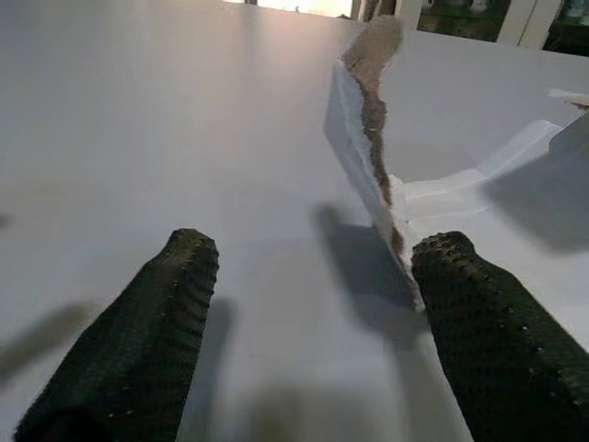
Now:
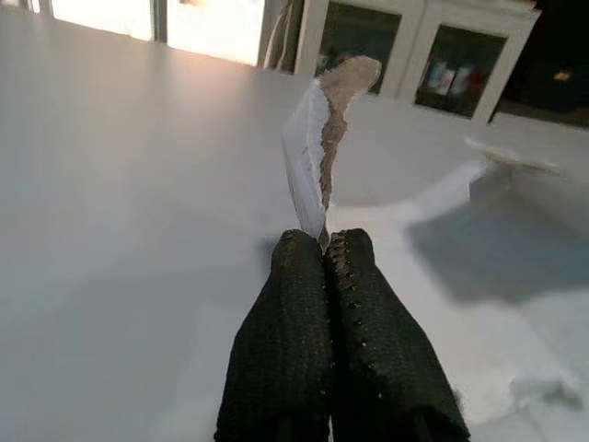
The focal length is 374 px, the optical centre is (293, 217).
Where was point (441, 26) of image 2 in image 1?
out of view
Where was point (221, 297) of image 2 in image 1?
[375, 371]
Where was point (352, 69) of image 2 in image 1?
moved
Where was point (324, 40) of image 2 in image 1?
out of view
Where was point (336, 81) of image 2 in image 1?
moved
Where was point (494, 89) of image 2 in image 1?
out of view
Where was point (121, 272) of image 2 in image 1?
[247, 326]
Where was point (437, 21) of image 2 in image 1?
out of view
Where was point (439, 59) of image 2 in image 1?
out of view
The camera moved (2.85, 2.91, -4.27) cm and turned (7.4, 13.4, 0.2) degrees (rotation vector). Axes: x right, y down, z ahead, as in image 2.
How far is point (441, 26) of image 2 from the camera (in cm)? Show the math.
Match in image 1: out of view, so can't triangulate
Depth ≈ 103.9 cm
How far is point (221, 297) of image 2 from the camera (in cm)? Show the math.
Match in image 1: (375, 371)
Lens distortion: small
Corrected for the turn = (375, 371) rotated by (-7.4, -13.4, -0.2) degrees = (289, 426)
Disparity in y = 426 − 297 = 129 px
Pixels from centre = 426 − 217 = 209 px
Depth = (focal length × move down − pixels from centre × move ahead) / disparity = (374 × 2.91 − 209 × (-4.27)) / 129 = (1088.34 − (-892.43)) / 129 = 1980.77 / 129 = 15.4 cm
